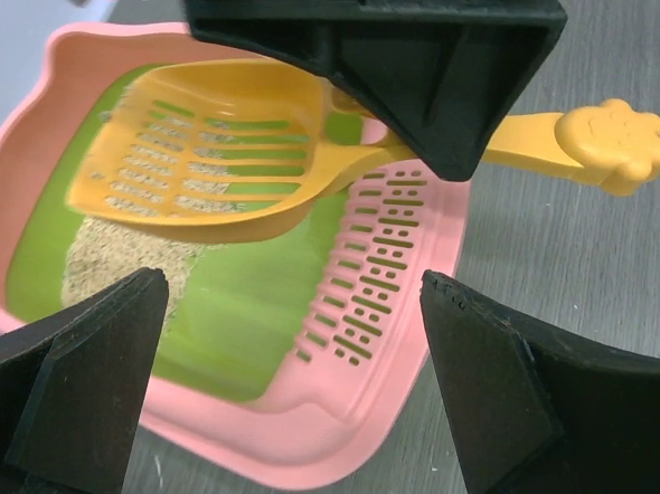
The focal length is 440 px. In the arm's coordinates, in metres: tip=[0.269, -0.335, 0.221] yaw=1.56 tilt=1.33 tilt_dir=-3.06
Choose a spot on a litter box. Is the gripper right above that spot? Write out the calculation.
Litter box: at (285, 371)
Spot straight below the gripper: (365, 338)
Error right in the image ~ -0.050 m
Error up in the image ~ -0.015 m
Image right, in the arm's axes = (cos(yaw), sin(yaw)) = (cos(1.56), sin(1.56)) = (0.011, 1.000)
Image up, in the arm's axes = (-sin(yaw), cos(yaw)) = (-1.000, 0.011)
Move = error right * image right + error up * image up = -0.050 * (0.011, 1.000) + (-0.015) * (-1.000, 0.011) = (0.014, -0.050) m
New position = tip + move = (0.269, -0.335) + (0.014, -0.050) = (0.283, -0.385) m
Distance to move = sqrt(0.014**2 + (-0.050)**2) = 0.052 m
Lined up (within 0.02 m)? 0.052 >= 0.02, so no
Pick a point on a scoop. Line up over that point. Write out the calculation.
Scoop: at (236, 125)
Spot straight below the gripper: (365, 338)
Error right in the image ~ -0.045 m
Error up in the image ~ 0.101 m
Image right, in the arm's axes = (cos(yaw), sin(yaw)) = (cos(1.56), sin(1.56)) = (0.011, 1.000)
Image up, in the arm's axes = (-sin(yaw), cos(yaw)) = (-1.000, 0.011)
Move = error right * image right + error up * image up = -0.045 * (0.011, 1.000) + 0.101 * (-1.000, 0.011) = (-0.101, -0.044) m
New position = tip + move = (0.269, -0.335) + (-0.101, -0.044) = (0.168, -0.379) m
Distance to move = sqrt((-0.101)**2 + (-0.044)**2) = 0.110 m
Already lined up (within 0.02 m)? 0.110 >= 0.02, so no
